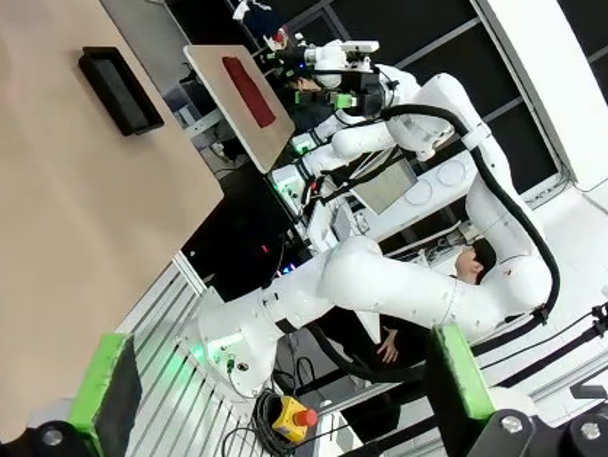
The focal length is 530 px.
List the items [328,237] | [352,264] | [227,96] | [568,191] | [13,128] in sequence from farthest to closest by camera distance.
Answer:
[568,191] → [328,237] → [227,96] → [352,264] → [13,128]

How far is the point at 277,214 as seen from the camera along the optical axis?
2.097m

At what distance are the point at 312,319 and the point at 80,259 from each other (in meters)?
0.526

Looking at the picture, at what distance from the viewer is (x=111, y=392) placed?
118 millimetres

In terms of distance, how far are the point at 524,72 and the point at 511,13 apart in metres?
0.542

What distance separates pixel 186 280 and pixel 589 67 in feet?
15.338

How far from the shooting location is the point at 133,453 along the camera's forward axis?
0.723m

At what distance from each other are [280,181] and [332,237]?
1.287 feet

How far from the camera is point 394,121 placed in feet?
3.414

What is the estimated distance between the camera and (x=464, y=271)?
8.162 feet

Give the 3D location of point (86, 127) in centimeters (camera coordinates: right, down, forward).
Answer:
(-34.6, -15.8, 77.9)

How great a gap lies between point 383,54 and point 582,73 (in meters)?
1.890

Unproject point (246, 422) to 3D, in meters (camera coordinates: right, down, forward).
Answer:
(-0.116, 0.403, 1.038)

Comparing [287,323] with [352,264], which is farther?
[287,323]

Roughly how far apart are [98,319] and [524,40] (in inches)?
181.14

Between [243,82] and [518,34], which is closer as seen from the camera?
[243,82]

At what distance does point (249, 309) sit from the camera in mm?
1033

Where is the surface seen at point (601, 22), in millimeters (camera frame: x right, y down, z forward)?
(2825, -1880, 4148)

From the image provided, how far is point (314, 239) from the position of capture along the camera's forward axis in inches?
84.47

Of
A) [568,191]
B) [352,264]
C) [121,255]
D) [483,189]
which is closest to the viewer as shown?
[121,255]

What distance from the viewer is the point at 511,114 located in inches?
184.90

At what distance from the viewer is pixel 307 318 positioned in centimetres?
102.7

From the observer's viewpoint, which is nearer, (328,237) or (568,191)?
(328,237)
